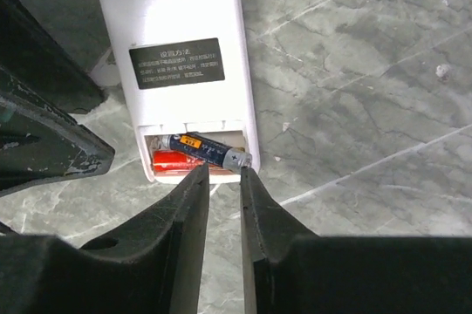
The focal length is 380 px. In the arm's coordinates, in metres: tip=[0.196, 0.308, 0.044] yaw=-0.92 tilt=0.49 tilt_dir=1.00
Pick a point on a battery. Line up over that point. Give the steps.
Battery: pixel (216, 153)
Going straight down, the gripper lands at: (229, 159)
Gap right in the picture ~ -0.005 m
Gap up in the picture ~ 0.001 m
Picture right, in the arm's axes = (cos(yaw), sin(yaw)) = (cos(-0.92), sin(-0.92)) = (0.606, -0.796)
Picture up, in the arm's axes = (-sin(yaw), cos(yaw)) = (0.796, 0.606)
Move = gap right * picture right + gap up * picture up = -0.005 * (0.606, -0.796) + 0.001 * (0.796, 0.606) = (-0.002, 0.005) m
Target = tip + move = (0.196, 0.308) + (-0.002, 0.005) = (0.194, 0.313) m
Length of the move = sqrt((-0.002)**2 + 0.005**2) = 0.005 m
Lined up already (within 0.02 m)? 0.005 < 0.02, so yes
